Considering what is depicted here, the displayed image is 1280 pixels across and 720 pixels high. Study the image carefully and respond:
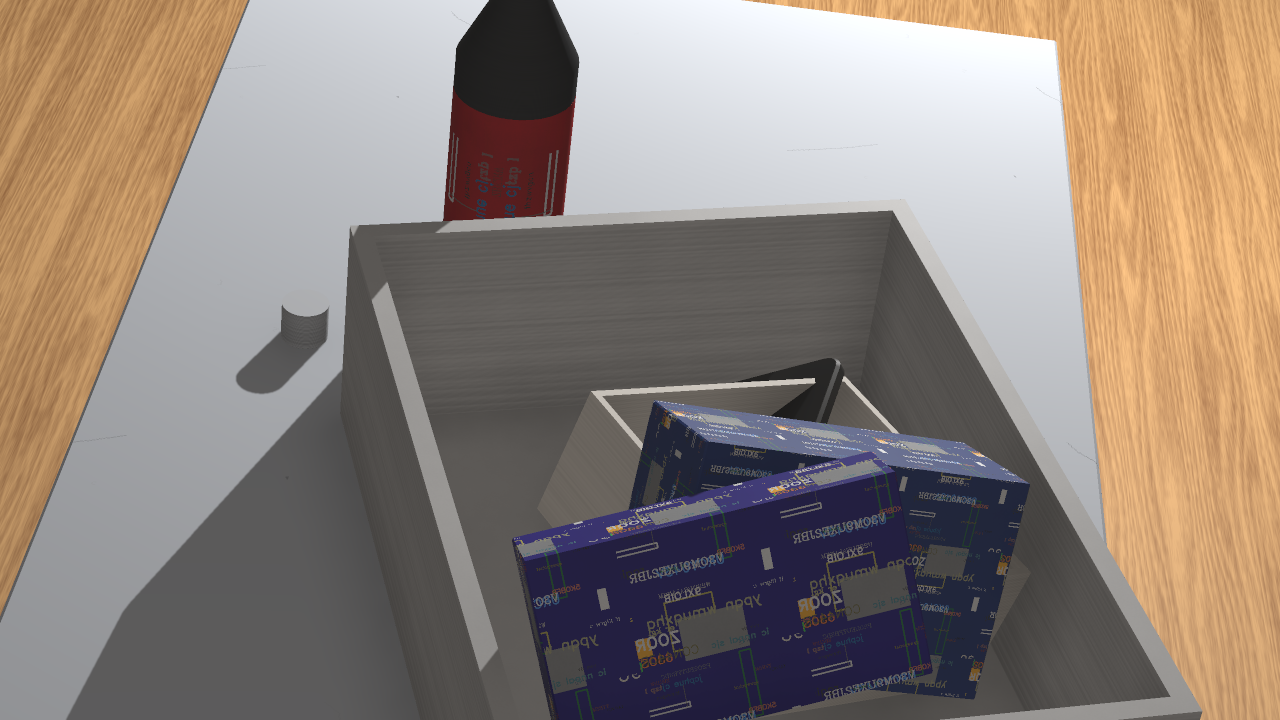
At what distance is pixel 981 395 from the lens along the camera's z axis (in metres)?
1.364

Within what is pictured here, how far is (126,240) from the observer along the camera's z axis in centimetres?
271.1

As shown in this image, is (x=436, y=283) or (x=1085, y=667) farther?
(x=436, y=283)

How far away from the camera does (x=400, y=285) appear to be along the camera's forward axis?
1420mm

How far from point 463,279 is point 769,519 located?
333 millimetres

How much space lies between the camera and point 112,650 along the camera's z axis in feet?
4.286

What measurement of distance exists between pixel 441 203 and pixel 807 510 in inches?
21.89

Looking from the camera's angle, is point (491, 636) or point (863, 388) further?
point (863, 388)

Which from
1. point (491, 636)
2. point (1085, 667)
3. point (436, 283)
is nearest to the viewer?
point (491, 636)

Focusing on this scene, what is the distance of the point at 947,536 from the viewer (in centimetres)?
125.2

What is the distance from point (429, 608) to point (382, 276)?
19.8cm

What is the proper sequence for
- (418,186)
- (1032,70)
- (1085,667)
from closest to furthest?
1. (1085,667)
2. (418,186)
3. (1032,70)

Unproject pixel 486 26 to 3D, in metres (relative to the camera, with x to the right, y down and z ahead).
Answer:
(-0.083, -0.180, 1.487)

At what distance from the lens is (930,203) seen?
67.24 inches

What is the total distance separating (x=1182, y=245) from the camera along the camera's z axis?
2.908m

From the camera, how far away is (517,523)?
141.0 cm

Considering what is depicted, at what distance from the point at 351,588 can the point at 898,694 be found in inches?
10.76

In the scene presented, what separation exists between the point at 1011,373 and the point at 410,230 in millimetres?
373

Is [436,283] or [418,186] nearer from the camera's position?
[436,283]

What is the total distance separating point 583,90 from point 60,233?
107.6cm

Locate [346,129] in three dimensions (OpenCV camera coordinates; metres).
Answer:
(-0.181, -0.142, 1.706)

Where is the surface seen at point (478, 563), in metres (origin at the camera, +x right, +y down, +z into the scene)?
(-0.081, 0.102, 1.381)

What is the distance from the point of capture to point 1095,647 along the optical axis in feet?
4.099
